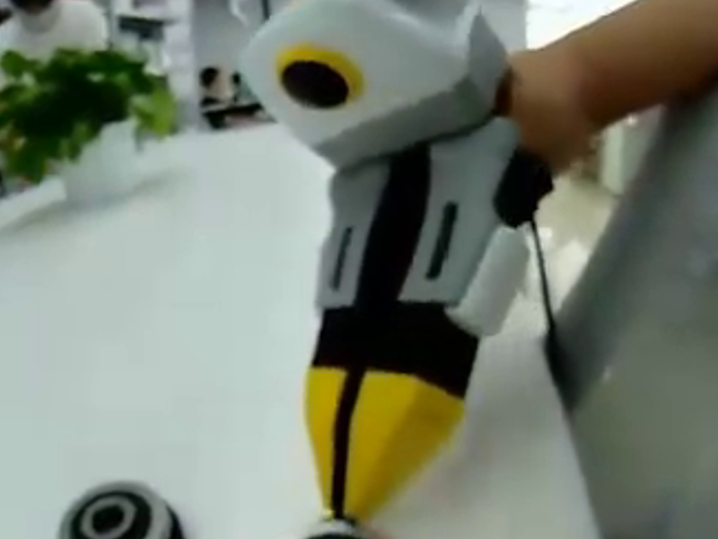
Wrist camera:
| pixel (453, 9) or pixel (537, 319) in front | pixel (453, 9) |
| distance from camera to pixel (564, 14) | 164.4 in |
| camera depth of pixel (111, 27) | 108.1 in |
| distance from pixel (467, 40) to pixel (537, 319) | 7.8 in |
| estimated depth of pixel (312, 202) | 22.0 in |
| pixel (467, 40) camera range | 5.1 in |
